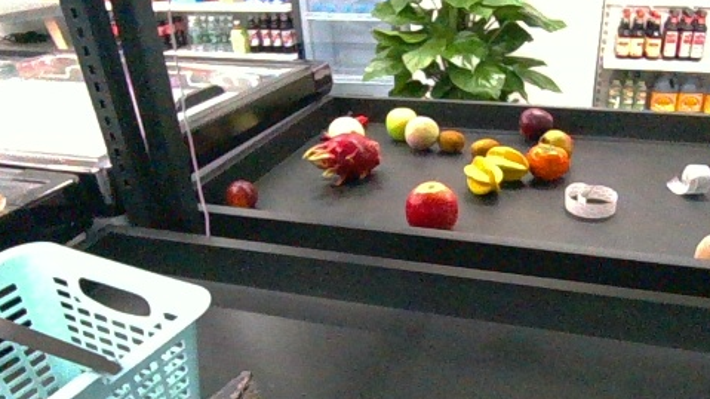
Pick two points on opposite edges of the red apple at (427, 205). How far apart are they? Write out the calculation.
Physical size ~ 8.7 cm
Edges: (406, 205), (457, 205)
Apparent size = 457 - 406 = 51 px
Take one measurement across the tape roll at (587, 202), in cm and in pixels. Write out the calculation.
Physical size ~ 9.5 cm
Edges: (565, 200), (617, 200)
Apparent size = 617 - 565 = 52 px
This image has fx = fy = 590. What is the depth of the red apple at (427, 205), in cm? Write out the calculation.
Distance from the camera = focal length * physical size / apparent size = 590 * 8.7 / 51 = 100.6 cm
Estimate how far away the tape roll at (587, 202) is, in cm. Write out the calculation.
Distance from the camera = focal length * physical size / apparent size = 590 * 9.5 / 52 = 107.8 cm
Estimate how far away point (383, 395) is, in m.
0.693
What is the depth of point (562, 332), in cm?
79.2
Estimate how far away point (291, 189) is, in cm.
119.4
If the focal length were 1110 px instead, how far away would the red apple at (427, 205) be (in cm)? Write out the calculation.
Distance from the camera = focal length * physical size / apparent size = 1110 * 8.7 / 51 = 189.4 cm
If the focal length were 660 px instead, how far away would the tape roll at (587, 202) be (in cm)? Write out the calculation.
Distance from the camera = focal length * physical size / apparent size = 660 * 9.5 / 52 = 120.6 cm
